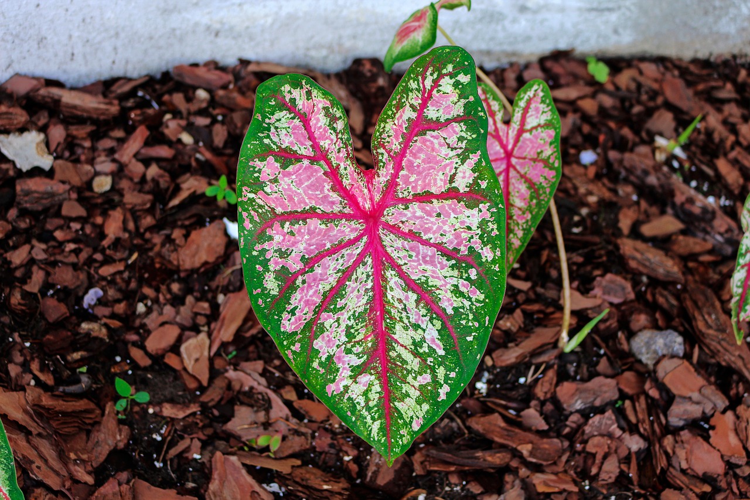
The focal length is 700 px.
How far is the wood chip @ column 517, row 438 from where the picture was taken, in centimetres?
36.7 centimetres
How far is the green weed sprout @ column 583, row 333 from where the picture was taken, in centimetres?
36.7 centimetres
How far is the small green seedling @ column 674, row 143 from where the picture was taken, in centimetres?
45.4 centimetres
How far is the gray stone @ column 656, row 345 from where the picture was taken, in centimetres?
39.4 centimetres
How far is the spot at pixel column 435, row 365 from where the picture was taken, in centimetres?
29.2 centimetres
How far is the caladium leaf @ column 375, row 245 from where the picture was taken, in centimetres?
30.1 centimetres
